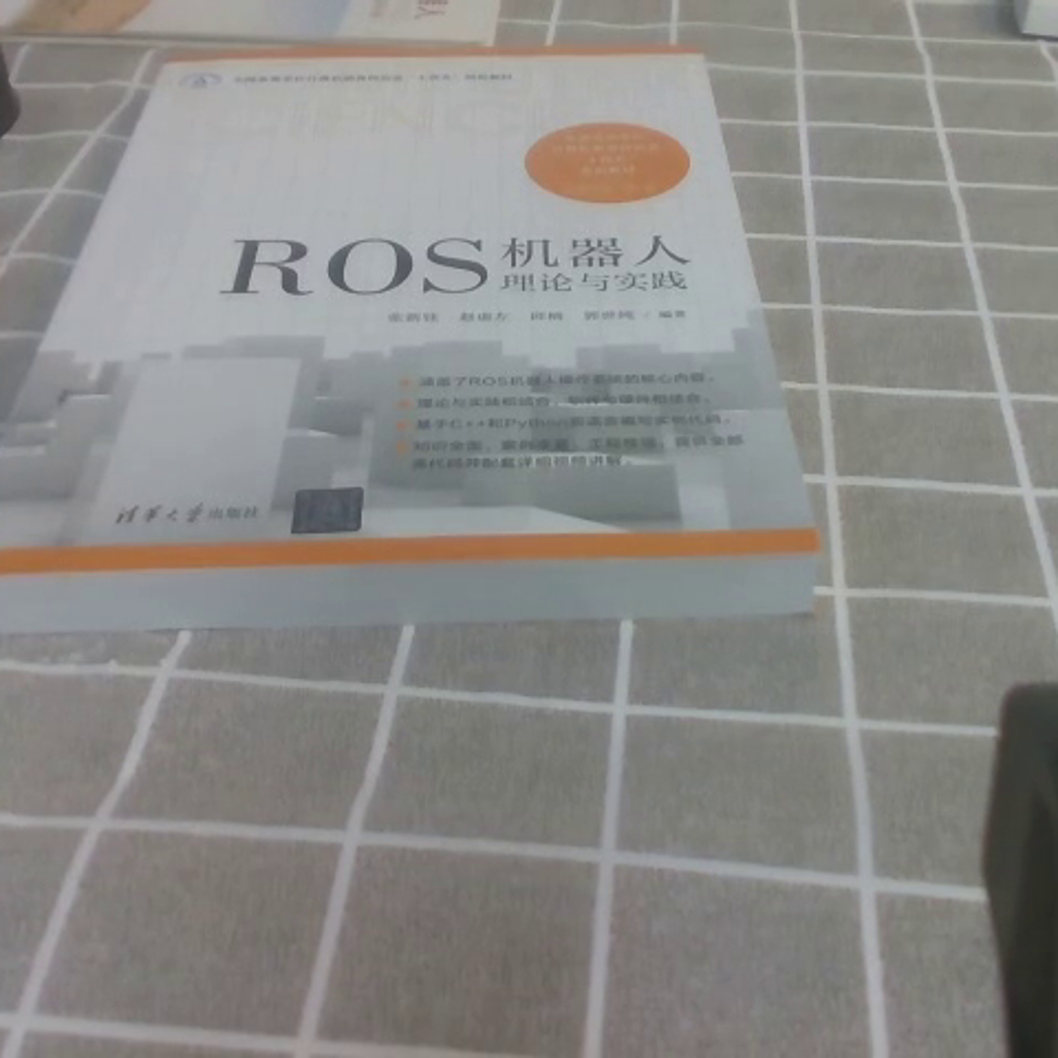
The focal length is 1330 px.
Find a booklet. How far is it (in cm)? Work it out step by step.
Location: (404, 347)
Endpoints: (42, 343), (765, 329)
Apparent size = √((765 − 42)² + (343 − 329)²) = 723 px
Physical size ≈ 18.6 cm
Distance = focal length × physical size ÷ apparent size = 1330 × 18.6 ÷ 723 = 34.2 cm
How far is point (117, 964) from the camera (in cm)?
23.4
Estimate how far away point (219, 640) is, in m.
0.289
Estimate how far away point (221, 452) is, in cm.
31.0
